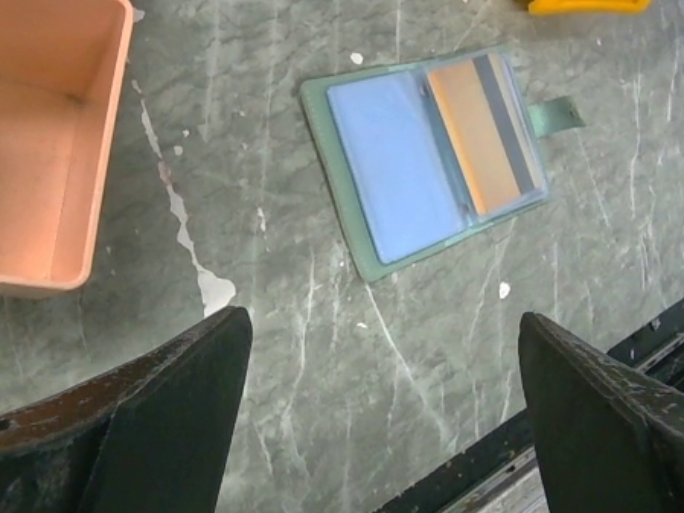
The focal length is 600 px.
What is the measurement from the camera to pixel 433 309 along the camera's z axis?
328mm

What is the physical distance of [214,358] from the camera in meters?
0.127

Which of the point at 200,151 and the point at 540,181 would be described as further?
the point at 540,181

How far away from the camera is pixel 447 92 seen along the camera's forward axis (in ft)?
1.090

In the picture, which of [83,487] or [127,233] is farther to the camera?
[127,233]

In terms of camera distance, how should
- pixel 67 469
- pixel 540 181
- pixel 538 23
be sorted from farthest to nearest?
1. pixel 538 23
2. pixel 540 181
3. pixel 67 469

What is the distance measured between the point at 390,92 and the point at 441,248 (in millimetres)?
90

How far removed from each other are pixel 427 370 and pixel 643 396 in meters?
0.232

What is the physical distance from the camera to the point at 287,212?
0.949 ft

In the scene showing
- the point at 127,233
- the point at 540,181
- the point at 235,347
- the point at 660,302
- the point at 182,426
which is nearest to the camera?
the point at 182,426

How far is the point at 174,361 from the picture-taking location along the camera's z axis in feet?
0.352

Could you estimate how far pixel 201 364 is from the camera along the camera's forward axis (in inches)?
4.68

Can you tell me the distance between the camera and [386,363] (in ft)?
1.015

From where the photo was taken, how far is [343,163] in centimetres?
30.3

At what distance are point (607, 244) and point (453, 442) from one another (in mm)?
191

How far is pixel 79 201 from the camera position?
0.618 feet

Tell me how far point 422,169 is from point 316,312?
9.9 cm

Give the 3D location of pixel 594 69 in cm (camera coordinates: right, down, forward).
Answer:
(18.7, -13.9, 42.5)

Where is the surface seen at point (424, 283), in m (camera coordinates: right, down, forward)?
(0.046, 0.015, 0.327)

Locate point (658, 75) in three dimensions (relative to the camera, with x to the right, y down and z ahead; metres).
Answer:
(0.262, -0.150, 0.470)

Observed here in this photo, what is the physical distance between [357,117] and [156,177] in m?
0.105

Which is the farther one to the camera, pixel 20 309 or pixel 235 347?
pixel 20 309

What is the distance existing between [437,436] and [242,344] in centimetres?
20.4
